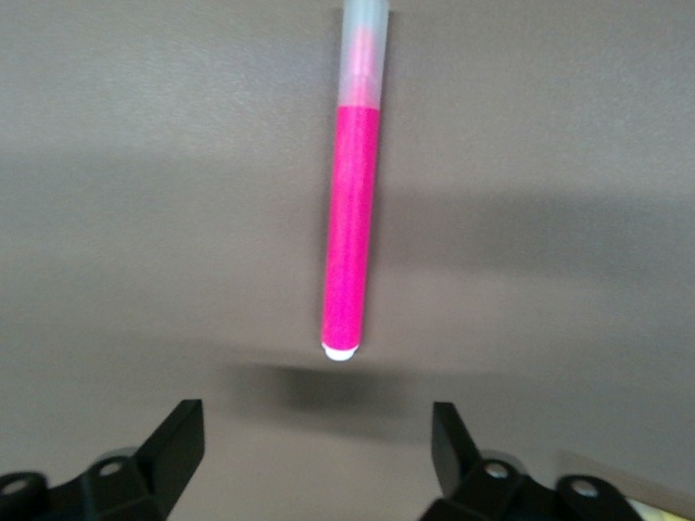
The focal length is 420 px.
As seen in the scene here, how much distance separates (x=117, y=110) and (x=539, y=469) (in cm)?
23.6

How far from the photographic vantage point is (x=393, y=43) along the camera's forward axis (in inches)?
5.95

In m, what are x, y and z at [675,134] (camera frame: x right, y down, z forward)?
(0.117, -0.046, 0.150)

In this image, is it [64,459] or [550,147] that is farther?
[64,459]

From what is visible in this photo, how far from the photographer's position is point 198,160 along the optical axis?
0.548 feet

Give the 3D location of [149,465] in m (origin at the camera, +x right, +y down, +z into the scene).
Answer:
(-0.055, 0.056, 0.114)

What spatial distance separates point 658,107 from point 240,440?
0.220 metres

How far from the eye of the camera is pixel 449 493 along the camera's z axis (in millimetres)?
124

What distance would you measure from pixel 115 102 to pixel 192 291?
81 millimetres

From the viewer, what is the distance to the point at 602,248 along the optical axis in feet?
0.532

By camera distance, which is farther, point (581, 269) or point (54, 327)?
point (54, 327)

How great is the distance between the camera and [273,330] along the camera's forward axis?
0.601ft

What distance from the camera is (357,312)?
16.3cm

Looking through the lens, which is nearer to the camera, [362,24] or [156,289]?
[362,24]

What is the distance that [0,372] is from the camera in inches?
7.89

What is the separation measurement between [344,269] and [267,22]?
95 millimetres

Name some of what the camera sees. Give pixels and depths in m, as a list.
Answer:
- brown counter (131, 217): 0.175 m

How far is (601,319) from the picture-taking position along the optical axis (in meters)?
0.169
